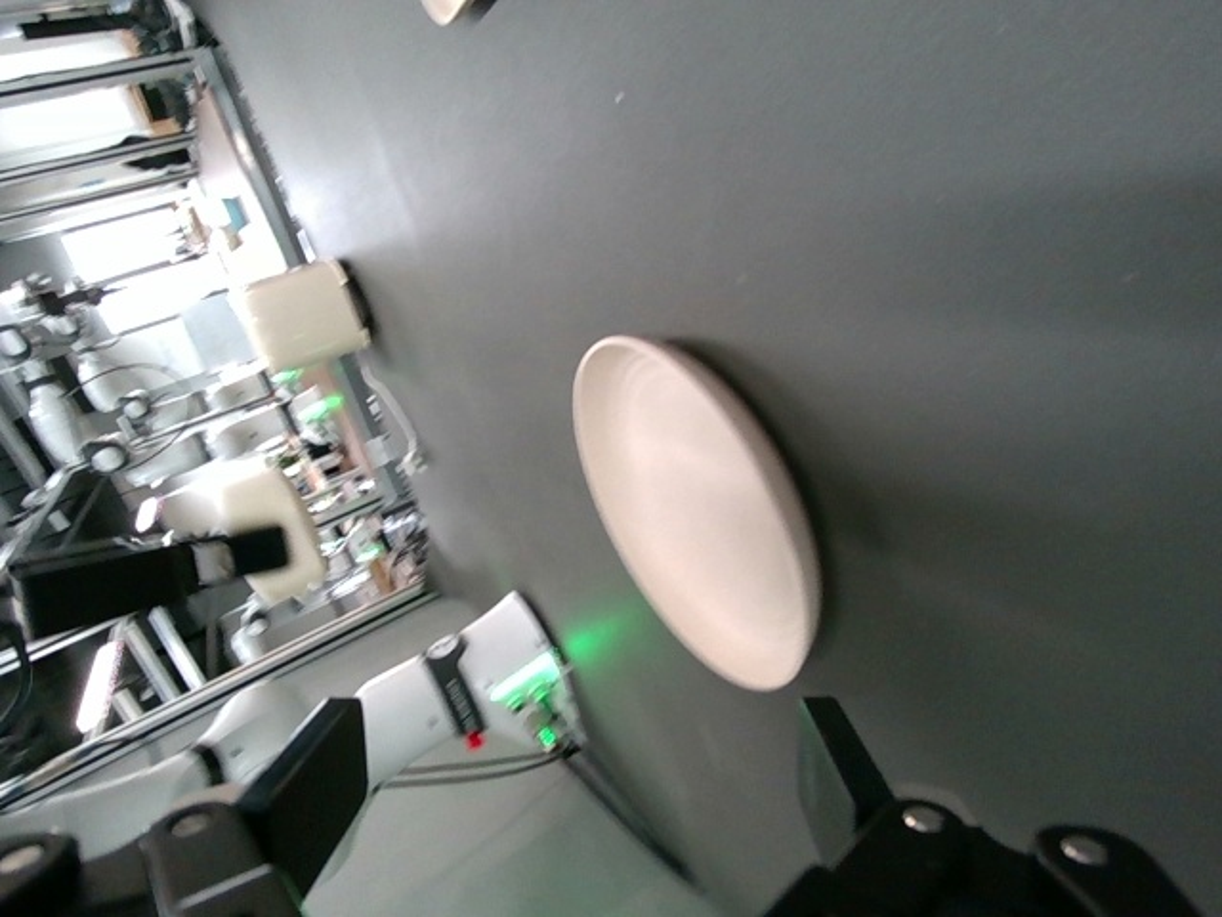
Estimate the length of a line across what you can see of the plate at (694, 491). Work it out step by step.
Real size ~ 18.6 cm
Edge pixels: (615, 336), (788, 683)
Size in the image = sqrt((788 - 615)**2 + (683 - 336)**2) = 388 px
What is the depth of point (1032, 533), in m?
0.23
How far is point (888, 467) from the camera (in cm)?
27.0
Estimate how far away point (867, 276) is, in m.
0.24
